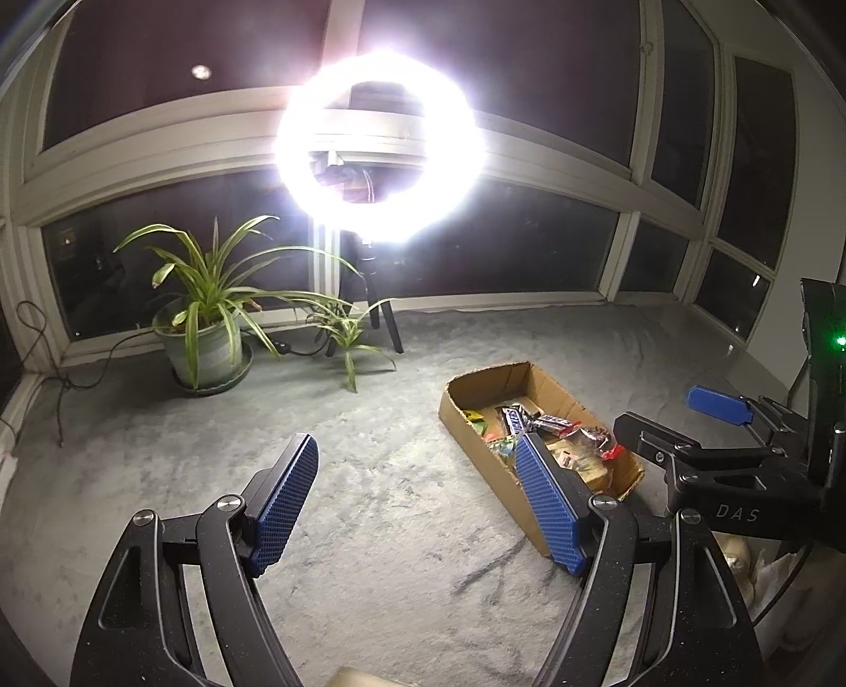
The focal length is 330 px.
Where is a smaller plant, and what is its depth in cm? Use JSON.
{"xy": [342, 325], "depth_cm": 47.8}
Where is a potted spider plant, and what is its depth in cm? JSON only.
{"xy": [212, 349], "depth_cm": 40.6}
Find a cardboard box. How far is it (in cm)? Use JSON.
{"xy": [483, 390], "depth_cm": 47.9}
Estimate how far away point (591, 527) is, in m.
0.07
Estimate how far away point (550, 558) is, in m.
0.28
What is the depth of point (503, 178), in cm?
61.8
